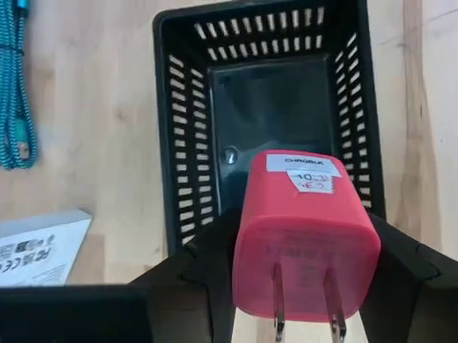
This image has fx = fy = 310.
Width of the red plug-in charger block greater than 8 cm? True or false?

False.

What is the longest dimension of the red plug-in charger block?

Around 4.8 cm.

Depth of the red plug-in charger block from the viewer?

Around 7.1 cm.

